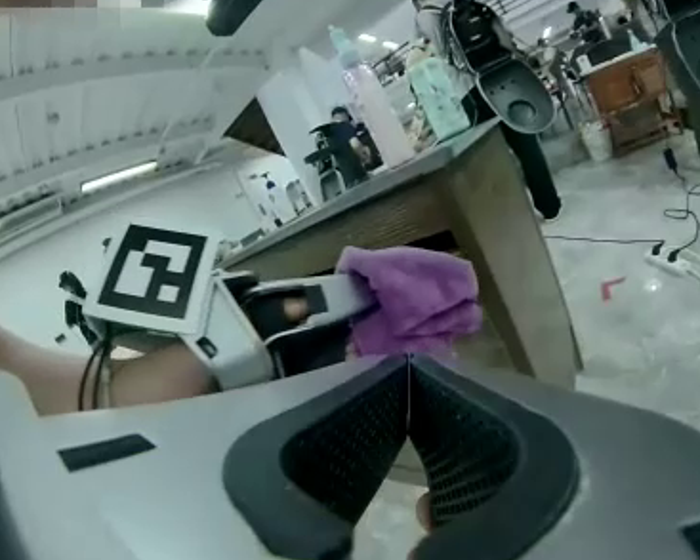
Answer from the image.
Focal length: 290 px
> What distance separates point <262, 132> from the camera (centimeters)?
Estimated at 472.4 cm.
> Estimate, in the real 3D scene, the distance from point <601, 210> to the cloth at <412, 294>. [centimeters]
About 174.0 cm apart.
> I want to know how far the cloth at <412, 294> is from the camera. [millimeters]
It's about 191 mm away.
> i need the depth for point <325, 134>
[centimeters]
I'd estimate 68.1 cm.
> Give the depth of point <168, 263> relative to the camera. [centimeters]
Somewhere near 15.0 cm.
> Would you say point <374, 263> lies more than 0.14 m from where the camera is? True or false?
True.
